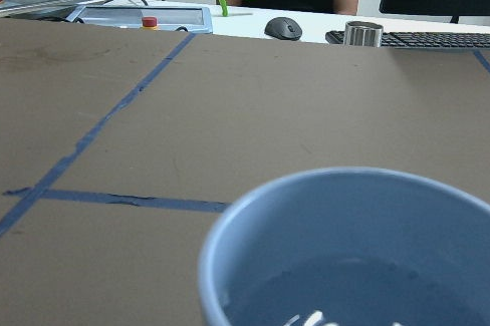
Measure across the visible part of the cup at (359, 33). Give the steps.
True size ≈ 5.5 cm
Edges: (344, 32), (382, 35)
Apparent size = √((382 - 344)² + (35 - 32)²) = 38 px
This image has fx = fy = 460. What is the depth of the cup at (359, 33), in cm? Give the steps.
Depth = focal length × true size / apparent size = 460 × 5.5 / 38 = 66.6 cm
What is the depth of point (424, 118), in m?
0.447
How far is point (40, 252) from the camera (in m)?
0.244
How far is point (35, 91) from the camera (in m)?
0.437
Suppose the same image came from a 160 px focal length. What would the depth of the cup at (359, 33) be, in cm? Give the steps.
Depth = focal length × true size / apparent size = 160 × 5.5 / 38 = 23.2 cm
